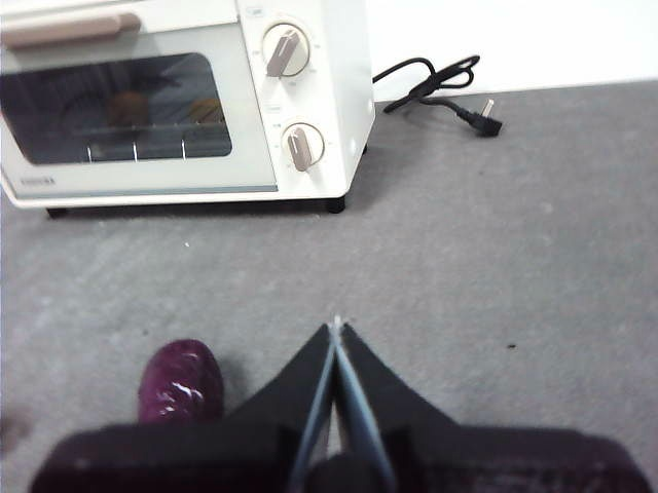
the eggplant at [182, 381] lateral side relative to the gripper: left
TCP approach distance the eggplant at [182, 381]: 9cm
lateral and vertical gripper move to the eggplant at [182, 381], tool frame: 8cm left and 8cm down
